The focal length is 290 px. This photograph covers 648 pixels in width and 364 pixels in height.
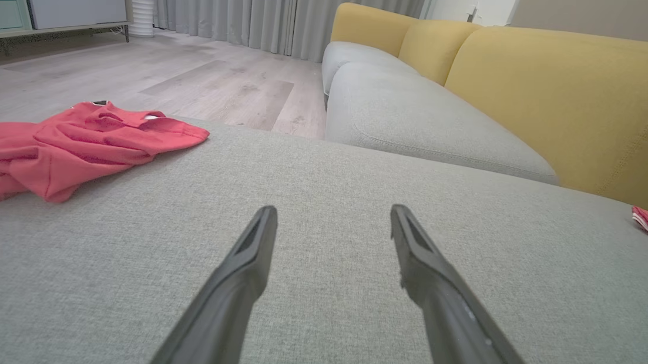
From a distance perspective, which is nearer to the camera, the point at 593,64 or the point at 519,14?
the point at 593,64

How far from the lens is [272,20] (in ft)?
10.916

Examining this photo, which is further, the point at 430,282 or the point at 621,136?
the point at 621,136

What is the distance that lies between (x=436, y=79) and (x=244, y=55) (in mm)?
2037

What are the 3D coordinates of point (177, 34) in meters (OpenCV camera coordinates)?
(-1.666, -1.687, 3.313)

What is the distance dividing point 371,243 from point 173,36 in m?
3.694

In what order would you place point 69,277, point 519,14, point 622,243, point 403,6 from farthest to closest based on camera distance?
1. point 403,6
2. point 519,14
3. point 622,243
4. point 69,277

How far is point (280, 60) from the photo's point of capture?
3.100m

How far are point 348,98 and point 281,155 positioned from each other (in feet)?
1.993

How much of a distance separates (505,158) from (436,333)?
2.399 ft

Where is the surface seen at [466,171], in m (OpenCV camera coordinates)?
(0.231, -0.018, 0.460)

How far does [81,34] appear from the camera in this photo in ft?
7.785

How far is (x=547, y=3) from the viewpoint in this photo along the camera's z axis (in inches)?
52.24

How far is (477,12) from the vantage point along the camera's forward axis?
1.980 m

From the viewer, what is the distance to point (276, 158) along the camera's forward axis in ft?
1.174

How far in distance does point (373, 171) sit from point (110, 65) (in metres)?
2.152

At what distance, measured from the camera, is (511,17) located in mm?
1603

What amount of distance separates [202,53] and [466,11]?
225.2 cm

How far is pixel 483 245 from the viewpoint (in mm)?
272

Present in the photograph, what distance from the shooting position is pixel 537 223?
33.0 centimetres

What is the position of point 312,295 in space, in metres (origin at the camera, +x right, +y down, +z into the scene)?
(-0.008, 0.079, 0.197)

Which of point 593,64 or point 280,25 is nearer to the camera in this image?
point 593,64

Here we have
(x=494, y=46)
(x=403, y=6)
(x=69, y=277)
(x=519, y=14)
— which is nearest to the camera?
(x=69, y=277)
